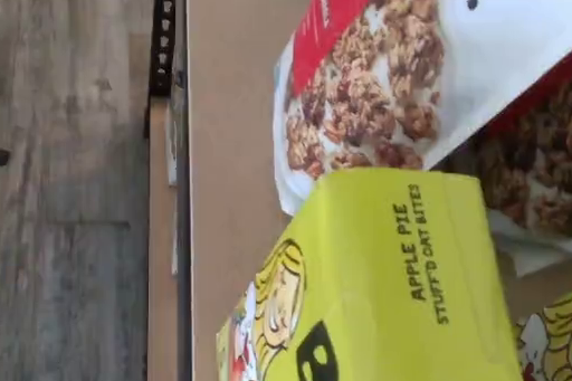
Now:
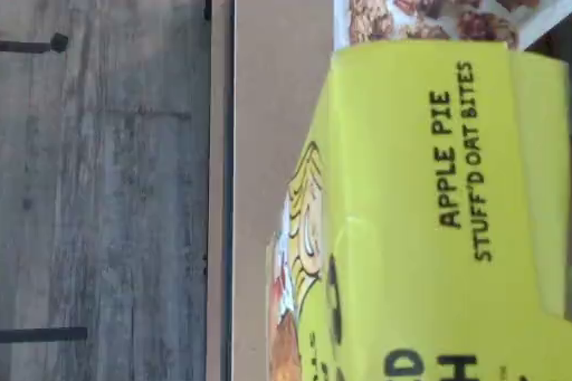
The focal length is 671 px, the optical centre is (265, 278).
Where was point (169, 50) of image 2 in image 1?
[109, 165]
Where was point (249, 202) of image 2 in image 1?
[206, 296]
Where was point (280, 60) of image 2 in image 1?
[230, 177]
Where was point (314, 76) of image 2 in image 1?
[258, 190]
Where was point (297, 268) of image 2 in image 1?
[261, 344]
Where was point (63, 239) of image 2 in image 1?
out of view
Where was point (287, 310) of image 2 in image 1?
out of view
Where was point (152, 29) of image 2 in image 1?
[92, 146]
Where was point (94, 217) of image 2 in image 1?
[32, 322]
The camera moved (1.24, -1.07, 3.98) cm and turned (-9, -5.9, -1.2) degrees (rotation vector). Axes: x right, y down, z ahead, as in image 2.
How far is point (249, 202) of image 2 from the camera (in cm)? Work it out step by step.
Same point in image 1: (206, 296)
Lens distortion: small
Corrected for the turn = (206, 296) rotated by (9, 5.9, 1.2) degrees = (276, 190)
Parallax in x = 276 − 249 = 27 px
Pixels from centre = 276 − 265 = 11 px
Depth = (focal length × move right − pixels from centre × move ahead) / parallax = (671 × 1.24 − 11 × 3.98) / 27 = (832.04 − 43.78) / 27 = 788.26 / 27 = 29.2 cm
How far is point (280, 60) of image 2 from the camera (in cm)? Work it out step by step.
Same point in image 1: (230, 177)
Lens distortion: small
Corrected for the turn = (230, 177) rotated by (9, 5.9, 1.2) degrees = (303, 66)
Parallax in x = 303 − 280 = 23 px
Pixels from centre = 303 − 265 = 38 px
Depth = (focal length × move right − pixels from centre × move ahead) / parallax = (671 × 1.24 − 38 × 3.98) / 23 = (832.04 − 151.24) / 23 = 680.8 / 23 = 29.6 cm
